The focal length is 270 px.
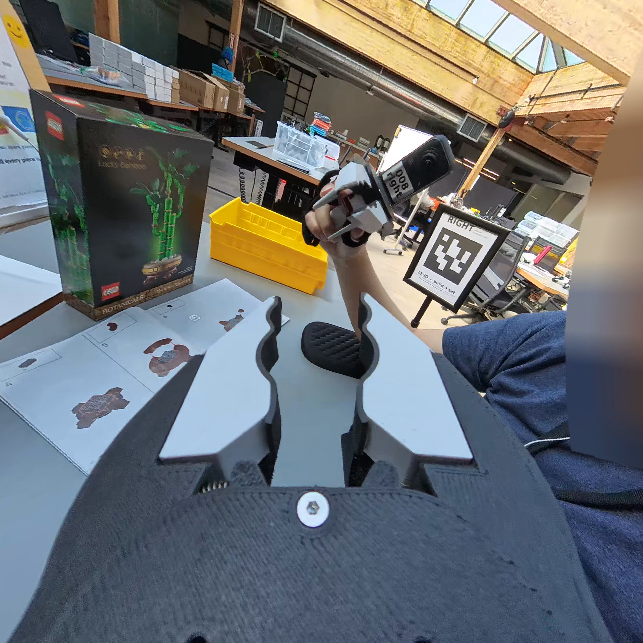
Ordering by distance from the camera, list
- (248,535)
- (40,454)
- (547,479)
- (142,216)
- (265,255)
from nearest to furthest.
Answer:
(248,535) < (40,454) < (547,479) < (142,216) < (265,255)

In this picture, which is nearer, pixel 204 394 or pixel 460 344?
pixel 204 394

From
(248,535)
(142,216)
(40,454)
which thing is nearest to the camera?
(248,535)

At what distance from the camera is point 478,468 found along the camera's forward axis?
0.060m

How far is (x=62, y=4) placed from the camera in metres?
3.526

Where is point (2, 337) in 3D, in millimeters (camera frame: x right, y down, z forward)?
(-396, 20, 335)

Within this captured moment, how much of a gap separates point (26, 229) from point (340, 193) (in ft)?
2.036

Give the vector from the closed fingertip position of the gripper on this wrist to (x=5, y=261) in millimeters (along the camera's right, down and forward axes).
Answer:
(-486, -78, 262)

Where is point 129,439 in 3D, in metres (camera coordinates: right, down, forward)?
(-0.047, 0.029, 0.067)

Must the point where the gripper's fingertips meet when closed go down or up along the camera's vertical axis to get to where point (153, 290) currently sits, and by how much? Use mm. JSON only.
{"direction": "up", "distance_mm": 39}

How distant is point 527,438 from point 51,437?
0.528 metres

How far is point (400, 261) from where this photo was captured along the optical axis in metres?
3.950

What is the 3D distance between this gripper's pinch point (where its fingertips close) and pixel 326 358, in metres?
0.356

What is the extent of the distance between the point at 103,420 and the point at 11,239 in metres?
0.410

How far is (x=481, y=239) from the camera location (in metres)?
0.871

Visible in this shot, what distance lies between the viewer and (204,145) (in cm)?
40.1

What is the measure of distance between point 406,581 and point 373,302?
0.096 meters

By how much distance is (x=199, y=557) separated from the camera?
44 mm

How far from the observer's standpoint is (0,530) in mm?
216

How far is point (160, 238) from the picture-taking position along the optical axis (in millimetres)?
419

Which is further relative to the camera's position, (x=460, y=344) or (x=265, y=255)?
(x=265, y=255)

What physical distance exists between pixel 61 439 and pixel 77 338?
0.148 m

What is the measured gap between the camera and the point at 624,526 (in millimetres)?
233

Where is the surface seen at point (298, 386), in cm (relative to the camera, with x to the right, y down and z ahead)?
(-3.8, 10.7, 44.6)

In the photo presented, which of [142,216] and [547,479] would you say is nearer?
[547,479]

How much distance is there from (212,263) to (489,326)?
0.582 meters

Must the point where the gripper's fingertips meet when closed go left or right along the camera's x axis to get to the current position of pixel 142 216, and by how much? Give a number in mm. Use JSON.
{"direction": "left", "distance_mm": 245}
